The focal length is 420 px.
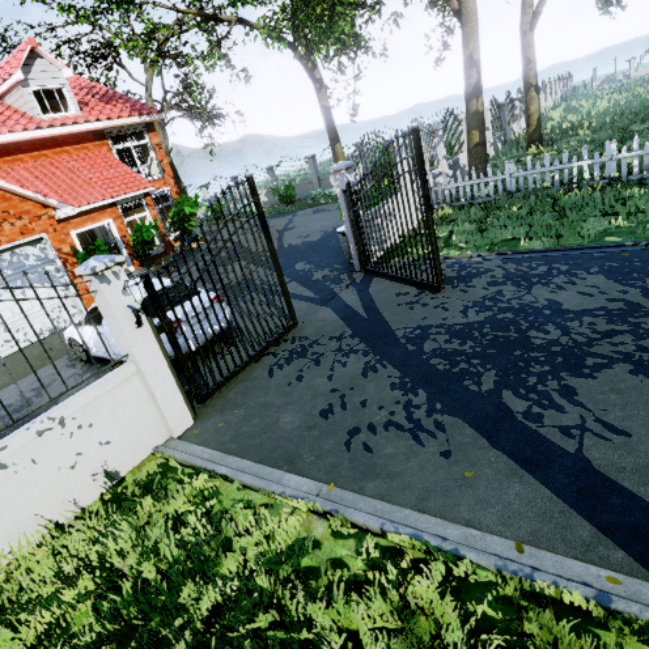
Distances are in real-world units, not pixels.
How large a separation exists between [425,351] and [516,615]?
3.79 metres

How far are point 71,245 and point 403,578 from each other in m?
16.5

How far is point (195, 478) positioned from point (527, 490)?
3.48 meters

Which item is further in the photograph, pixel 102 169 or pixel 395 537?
pixel 102 169

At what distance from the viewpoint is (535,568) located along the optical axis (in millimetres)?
3125

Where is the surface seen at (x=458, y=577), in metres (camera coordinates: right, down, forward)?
(0.99, 1.87, 3.15)

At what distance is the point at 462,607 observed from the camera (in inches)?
118

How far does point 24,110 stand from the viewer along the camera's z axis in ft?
53.3

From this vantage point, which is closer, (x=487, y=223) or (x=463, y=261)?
(x=463, y=261)

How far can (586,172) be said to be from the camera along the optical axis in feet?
37.3

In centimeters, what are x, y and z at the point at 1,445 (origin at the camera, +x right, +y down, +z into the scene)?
(-332, 124, 424)

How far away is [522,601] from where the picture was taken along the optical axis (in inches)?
113

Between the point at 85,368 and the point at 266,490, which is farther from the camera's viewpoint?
the point at 85,368

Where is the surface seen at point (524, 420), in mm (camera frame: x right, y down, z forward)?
(2086, 1006, 4455)

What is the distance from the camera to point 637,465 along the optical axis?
3656 millimetres

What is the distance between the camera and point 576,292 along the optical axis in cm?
667

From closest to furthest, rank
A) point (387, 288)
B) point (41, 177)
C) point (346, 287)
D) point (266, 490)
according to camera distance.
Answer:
1. point (266, 490)
2. point (387, 288)
3. point (346, 287)
4. point (41, 177)

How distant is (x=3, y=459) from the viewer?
427 cm

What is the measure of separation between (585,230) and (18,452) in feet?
33.9

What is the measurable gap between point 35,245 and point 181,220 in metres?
9.48

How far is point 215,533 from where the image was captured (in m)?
4.05

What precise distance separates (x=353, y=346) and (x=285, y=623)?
4262 mm

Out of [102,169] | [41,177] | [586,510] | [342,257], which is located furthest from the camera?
[102,169]
